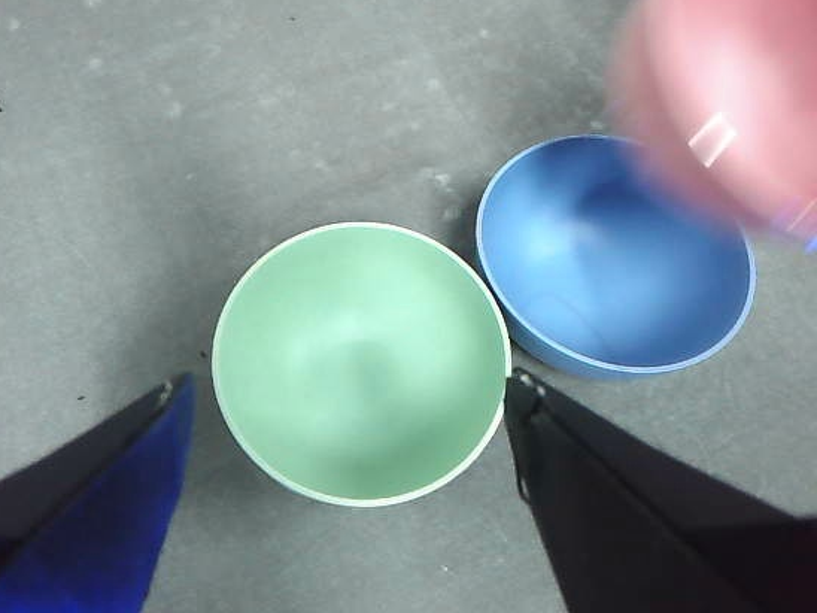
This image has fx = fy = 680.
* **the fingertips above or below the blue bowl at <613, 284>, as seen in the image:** below
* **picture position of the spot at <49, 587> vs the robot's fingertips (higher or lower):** lower
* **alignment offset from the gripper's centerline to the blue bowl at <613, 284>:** right by 164 mm; down by 93 mm
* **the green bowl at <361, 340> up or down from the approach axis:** down
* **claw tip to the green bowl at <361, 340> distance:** 278 mm
